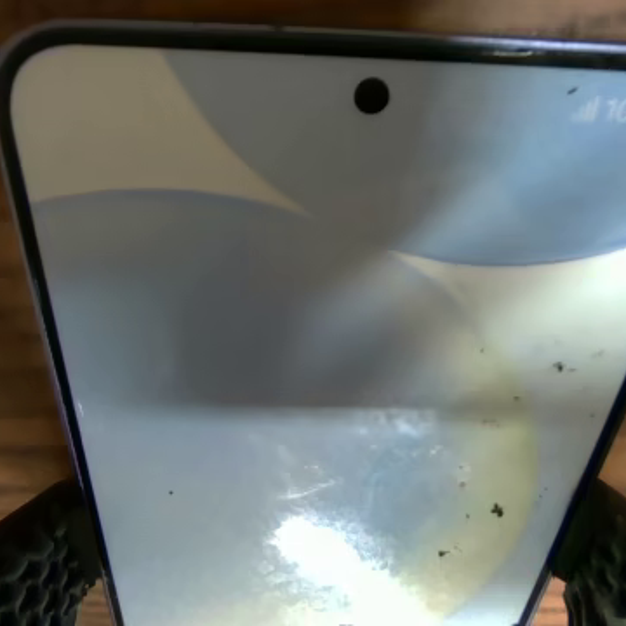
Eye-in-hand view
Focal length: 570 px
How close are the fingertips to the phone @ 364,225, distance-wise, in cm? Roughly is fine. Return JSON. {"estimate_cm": 5}
